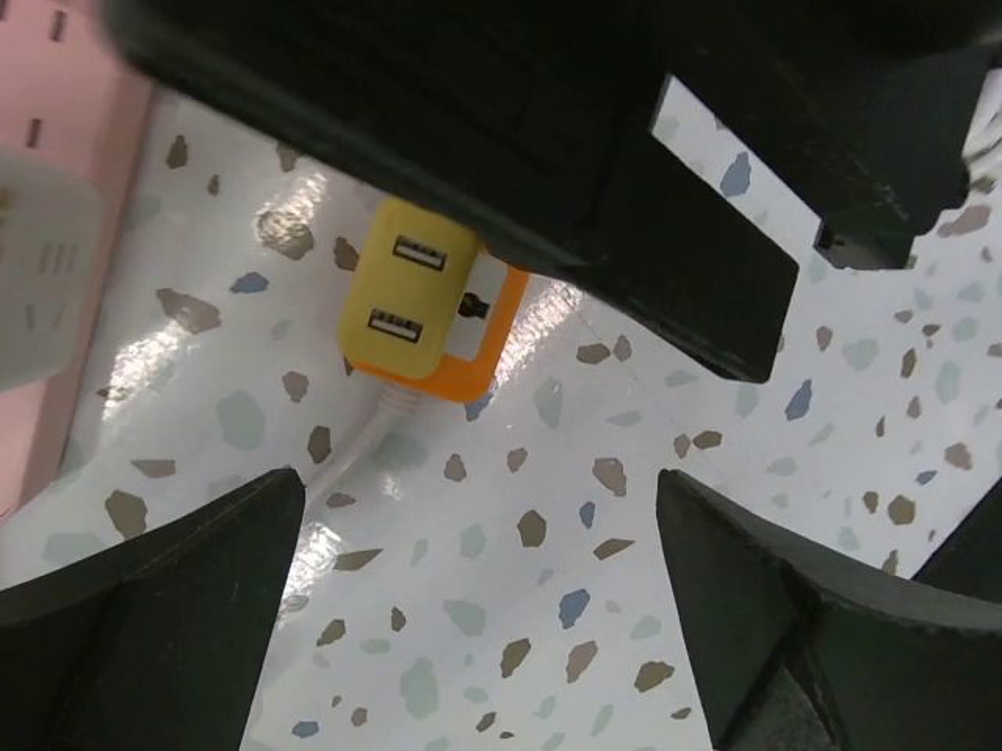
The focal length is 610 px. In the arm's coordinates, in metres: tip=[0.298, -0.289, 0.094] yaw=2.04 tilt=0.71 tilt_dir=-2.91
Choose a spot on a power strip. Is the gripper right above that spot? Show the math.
Power strip: pixel (74, 108)
Going straight down, the gripper lands at: (440, 410)
Gap right in the image ≈ -0.101 m
Gap up in the image ≈ 0.094 m
Image right, in the arm's axes = (cos(yaw), sin(yaw)) = (cos(2.04), sin(2.04)) = (-0.452, 0.892)
Image up, in the arm's axes = (-sin(yaw), cos(yaw)) = (-0.892, -0.452)
Move = gap right × image right + gap up × image up = -0.101 × (-0.452, 0.892) + 0.094 × (-0.892, -0.452) = (-0.038, -0.133) m
Target = tip + move = (0.298, -0.289) + (-0.038, -0.133) = (0.260, -0.422) m
Length of the move = √((-0.038)² + (-0.133)²) = 0.138 m
Lined up (within 0.02 m)? 0.138 ≥ 0.02, so no
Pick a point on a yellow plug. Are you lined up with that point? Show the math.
Yellow plug: pixel (415, 265)
Going straight down, the gripper lands at: (440, 410)
Gap right in the image ≈ -0.014 m
Gap up in the image ≈ 0.052 m
Image right, in the arm's axes = (cos(yaw), sin(yaw)) = (cos(2.04), sin(2.04)) = (-0.452, 0.892)
Image up, in the arm's axes = (-sin(yaw), cos(yaw)) = (-0.892, -0.452)
Move = gap right × image right + gap up × image up = -0.014 × (-0.452, 0.892) + 0.052 × (-0.892, -0.452) = (-0.040, -0.036) m
Target = tip + move = (0.298, -0.289) + (-0.040, -0.036) = (0.258, -0.325) m
Length of the move = √((-0.040)² + (-0.036)²) = 0.054 m
Lined up (within 0.02 m)? 0.054 ≥ 0.02, so no
